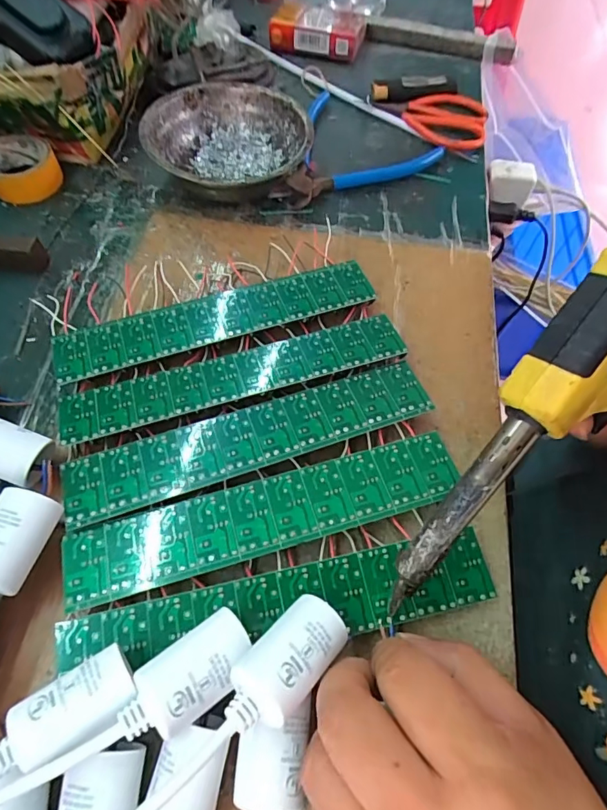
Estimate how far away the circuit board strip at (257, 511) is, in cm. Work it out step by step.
Edge pixels: (62, 574), (453, 467)
Physical size ≈ 20.8 cm
Apparent size = √((453 - 62)² + (574 - 467)²) = 405 px
Focal length ≈ 470 px
Distance = focal length · physical size / apparent size = 470 · 20.8 / 405 = 24.1 cm
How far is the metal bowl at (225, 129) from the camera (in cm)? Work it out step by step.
Edge pixels: (138, 133), (313, 133)
Physical size ≈ 13.9 cm
Apparent size = 313 - 138 = 175 px
Distance = focal length · physical size / apparent size = 470 · 13.9 / 175 = 37.3 cm
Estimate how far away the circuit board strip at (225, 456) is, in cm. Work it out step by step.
Edge pixels: (63, 497), (422, 388)
Physical size ≈ 20.8 cm
Apparent size = √((422 - 63)² + (497 - 388)²) = 375 px
Distance = focal length · physical size / apparent size = 470 · 20.8 / 375 = 26.1 cm
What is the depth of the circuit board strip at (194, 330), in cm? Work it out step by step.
Edge pixels: (53, 363), (365, 277)
Physical size ≈ 21.1 cm
Apparent size = √((365 - 53)² + (363 - 277)²) = 324 px
Distance = focal length · physical size / apparent size = 470 · 21.1 / 324 = 30.6 cm
